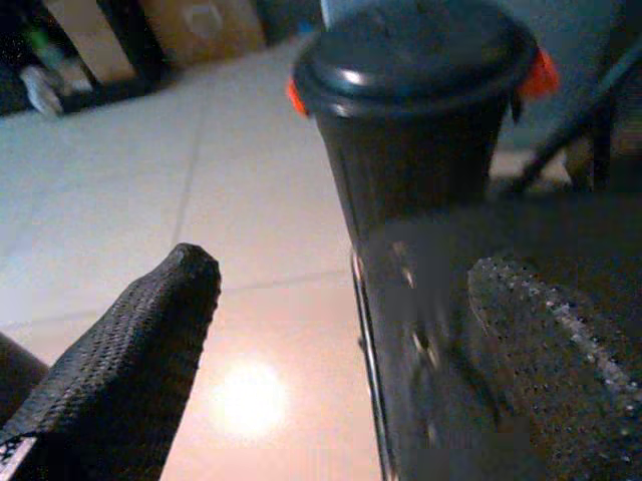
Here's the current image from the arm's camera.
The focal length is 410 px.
The z-distance from the camera to the black chair near column 439, row 267 is 16.3 in.
Of the spot at column 284, row 288 and the spot at column 172, row 372, the more distant from the viewpoint is the spot at column 284, row 288.
The distance between the lens and the spot at column 115, row 371 is 2.4 in.
The range from the camera to the spot at column 432, row 315 is 15.0 in.
